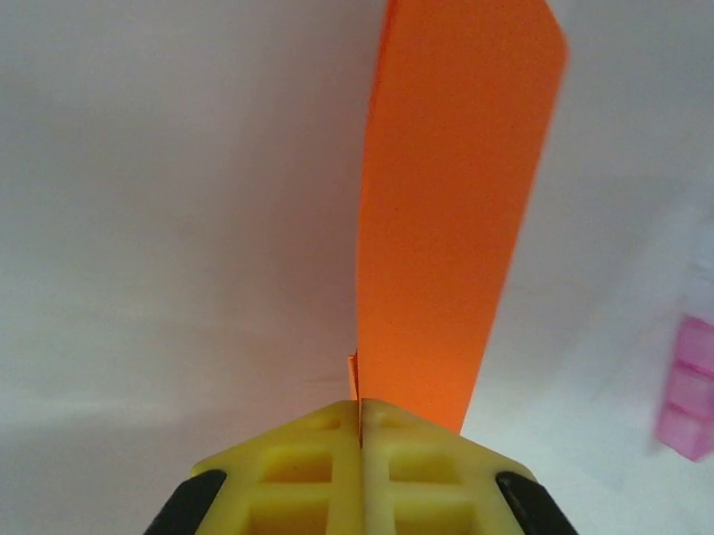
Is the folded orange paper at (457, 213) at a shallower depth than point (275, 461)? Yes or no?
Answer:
no
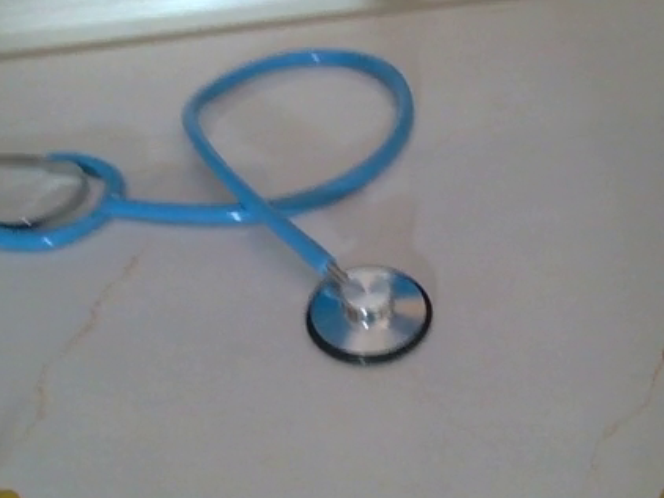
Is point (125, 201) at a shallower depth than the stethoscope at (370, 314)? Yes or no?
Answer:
no
